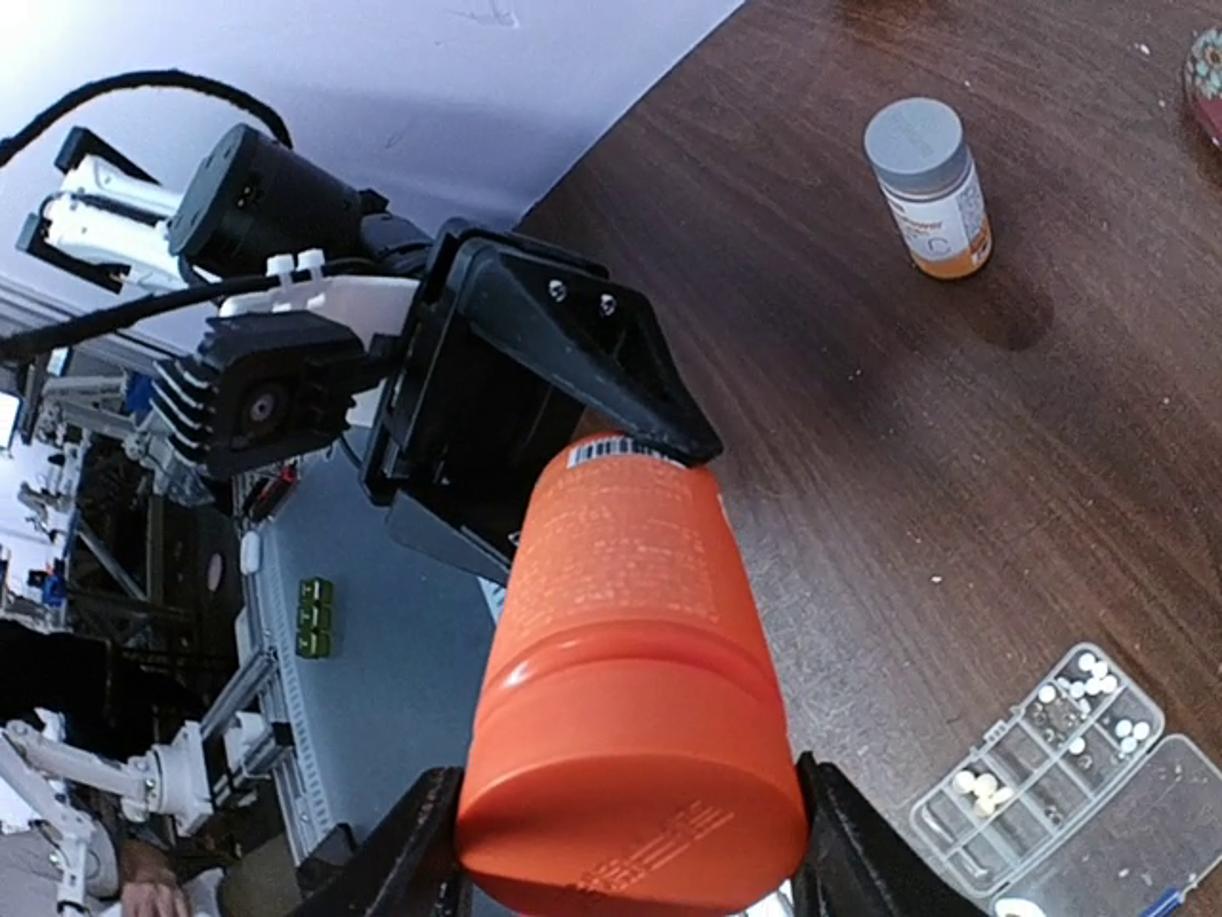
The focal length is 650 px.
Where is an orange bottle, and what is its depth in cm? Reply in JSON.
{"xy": [631, 791], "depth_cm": 7.1}
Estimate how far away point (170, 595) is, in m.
3.13
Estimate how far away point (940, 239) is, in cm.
31.0
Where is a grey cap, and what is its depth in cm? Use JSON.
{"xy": [919, 153], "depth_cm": 26.6}
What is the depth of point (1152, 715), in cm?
22.1
